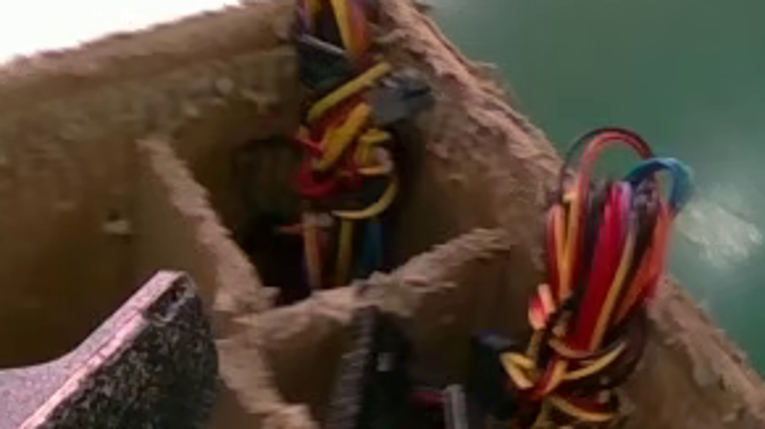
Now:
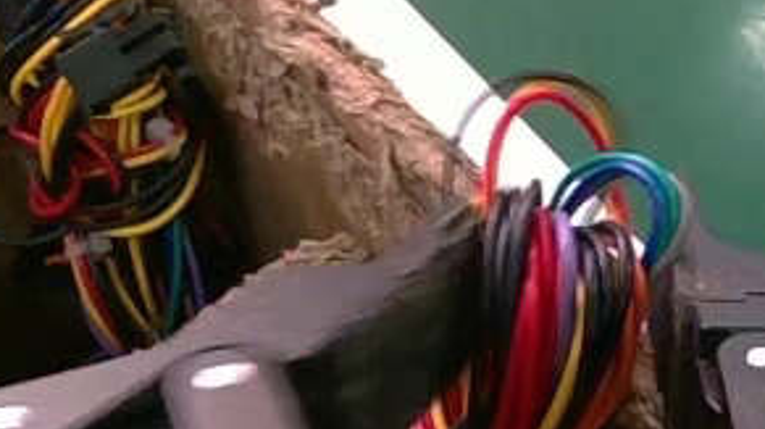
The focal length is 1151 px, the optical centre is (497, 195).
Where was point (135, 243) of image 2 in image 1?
[347, 223]
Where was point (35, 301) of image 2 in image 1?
hidden
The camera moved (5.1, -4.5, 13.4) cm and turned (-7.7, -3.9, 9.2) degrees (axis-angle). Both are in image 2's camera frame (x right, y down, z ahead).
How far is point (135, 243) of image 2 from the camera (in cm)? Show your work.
In image 1: (347, 223)
Lens distortion: small
With the camera's turn undone = (347, 223) rotated by (7.7, 3.9, -9.2) degrees = (419, 86)
Shift in x = 419 - 135 = 284 px
Pixels from centre = 419 - 497 = -78 px
Depth = (focal length * move right - pixels from centre * move ahead) / shift = (1151 * 5.1 - (-78) * 13.4) / 284 = (5870.1 - (-1045.2)) / 284 = 6915.3 / 284 = 24.3 cm
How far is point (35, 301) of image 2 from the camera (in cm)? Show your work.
In image 1: hidden, so can't triangulate
Depth by eye ~ 27.7 cm
